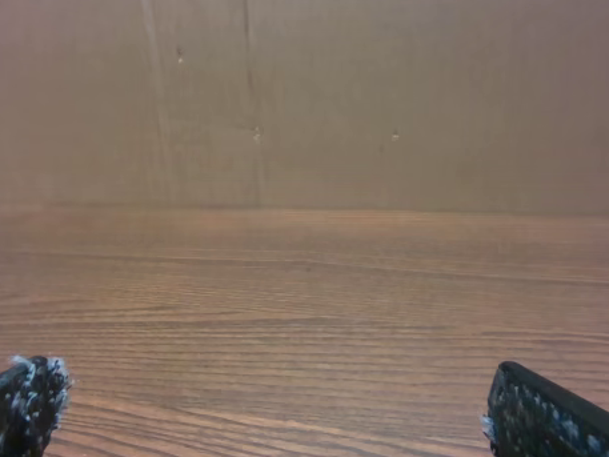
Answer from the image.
- What distance is pixel (443, 315) from the camera at? Answer in inches. Digits only.
= 16.2
- Compare the depth of pixel (391, 387) and pixel (411, 160); which is closer to the camera?
= pixel (391, 387)
- Tell me how far into the scene pixel (57, 303) sits, measured from the camera. Answer in inches. Digits only.
= 17.6
- How much is the distance from pixel (545, 57) to pixel (411, 160)? Answer in inches. Digits only.
= 7.7
- Please give distance of pixel (328, 247) from pixel (57, 303). Answer in inches. Digits only.
= 12.3
- Pixel (225, 256) is how far from the camera? Answer in inches. Digits only.
= 20.8
- Is pixel (328, 247) at less than 9.3 inches from the camera? (yes/no)
= no
